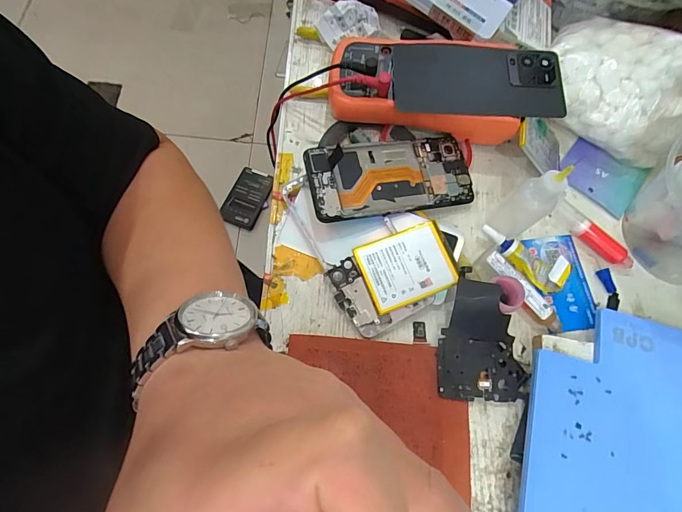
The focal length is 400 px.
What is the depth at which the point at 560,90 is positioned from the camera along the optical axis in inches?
14.98

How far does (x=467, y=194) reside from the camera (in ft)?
1.254

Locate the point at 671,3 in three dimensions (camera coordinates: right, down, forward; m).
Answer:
(0.329, -0.251, 0.400)

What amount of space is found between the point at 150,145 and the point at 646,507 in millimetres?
462

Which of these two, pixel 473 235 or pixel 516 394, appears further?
pixel 473 235

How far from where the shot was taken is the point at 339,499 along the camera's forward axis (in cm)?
9.4

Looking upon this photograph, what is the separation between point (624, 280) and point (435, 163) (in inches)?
8.17

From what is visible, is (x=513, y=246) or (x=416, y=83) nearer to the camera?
(x=513, y=246)

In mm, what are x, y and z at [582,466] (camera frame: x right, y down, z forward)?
(178, 155, 297)

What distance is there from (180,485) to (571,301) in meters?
0.361

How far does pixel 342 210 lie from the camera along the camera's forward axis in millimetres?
348

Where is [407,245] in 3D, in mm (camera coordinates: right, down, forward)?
(58, -9, 348)

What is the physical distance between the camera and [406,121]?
383 millimetres

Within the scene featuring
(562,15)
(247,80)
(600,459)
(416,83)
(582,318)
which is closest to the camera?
(600,459)

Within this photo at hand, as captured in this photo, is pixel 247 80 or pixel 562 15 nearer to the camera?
pixel 562 15

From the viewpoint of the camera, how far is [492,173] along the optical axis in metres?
0.410

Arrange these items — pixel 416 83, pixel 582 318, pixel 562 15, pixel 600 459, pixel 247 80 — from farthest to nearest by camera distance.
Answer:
pixel 247 80 > pixel 562 15 > pixel 416 83 > pixel 582 318 > pixel 600 459

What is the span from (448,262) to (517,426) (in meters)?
0.144

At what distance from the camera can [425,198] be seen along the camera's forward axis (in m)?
0.371

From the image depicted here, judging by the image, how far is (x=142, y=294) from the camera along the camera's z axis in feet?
0.737

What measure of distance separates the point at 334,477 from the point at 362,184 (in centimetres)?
29.5

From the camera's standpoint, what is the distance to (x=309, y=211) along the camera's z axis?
1.192 feet

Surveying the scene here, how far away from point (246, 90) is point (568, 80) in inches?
49.58
